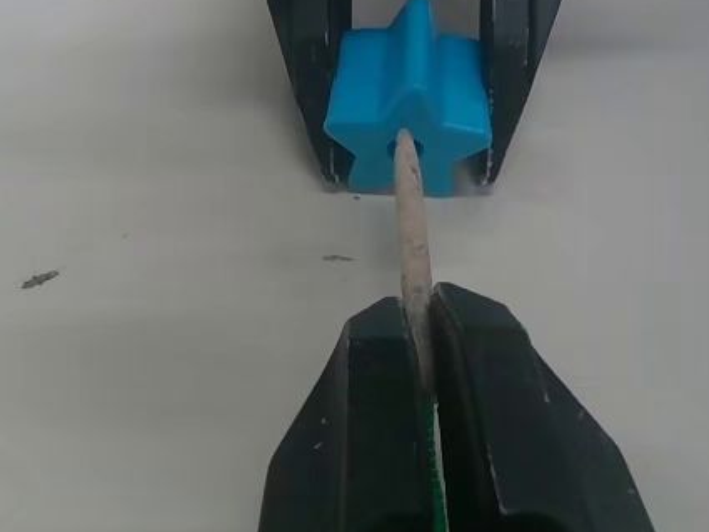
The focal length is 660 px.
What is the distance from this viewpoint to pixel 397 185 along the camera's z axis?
0.123 meters

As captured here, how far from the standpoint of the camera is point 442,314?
8.7 cm

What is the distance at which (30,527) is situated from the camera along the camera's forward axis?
0.107 meters

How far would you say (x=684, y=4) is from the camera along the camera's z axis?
6.94 inches

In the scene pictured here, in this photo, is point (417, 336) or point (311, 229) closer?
point (417, 336)

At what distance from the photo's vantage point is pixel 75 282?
13.3 centimetres

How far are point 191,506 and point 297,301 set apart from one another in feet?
0.137

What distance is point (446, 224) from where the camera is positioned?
138 mm

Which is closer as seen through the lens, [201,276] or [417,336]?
[417,336]

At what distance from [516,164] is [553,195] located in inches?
0.45

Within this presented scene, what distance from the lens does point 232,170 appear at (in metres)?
0.148

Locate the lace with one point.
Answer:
(407, 214)

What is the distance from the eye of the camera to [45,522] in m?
0.107

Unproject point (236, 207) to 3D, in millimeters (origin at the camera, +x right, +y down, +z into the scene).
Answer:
(-26, -13, 142)

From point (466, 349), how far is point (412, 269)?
34 millimetres

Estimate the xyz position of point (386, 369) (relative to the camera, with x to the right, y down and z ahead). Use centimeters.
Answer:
(0.4, 1.2, 7.5)
